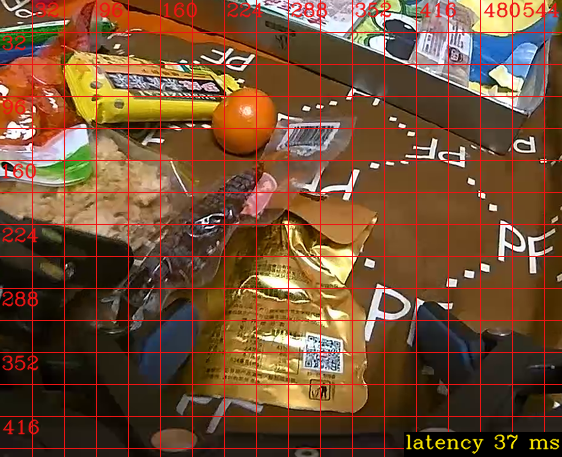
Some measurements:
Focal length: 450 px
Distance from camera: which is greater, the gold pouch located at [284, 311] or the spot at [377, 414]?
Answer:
I'd go with the gold pouch located at [284, 311].
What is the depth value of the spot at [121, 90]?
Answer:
Close to 19.6 cm.
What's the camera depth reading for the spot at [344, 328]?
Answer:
It's about 15.2 cm away.
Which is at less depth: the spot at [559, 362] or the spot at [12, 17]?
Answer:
The spot at [559, 362], I think.
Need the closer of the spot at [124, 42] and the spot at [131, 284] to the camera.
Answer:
The spot at [131, 284], I think.
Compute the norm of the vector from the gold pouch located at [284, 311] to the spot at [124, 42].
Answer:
Roughly 24.2 cm in a straight line.
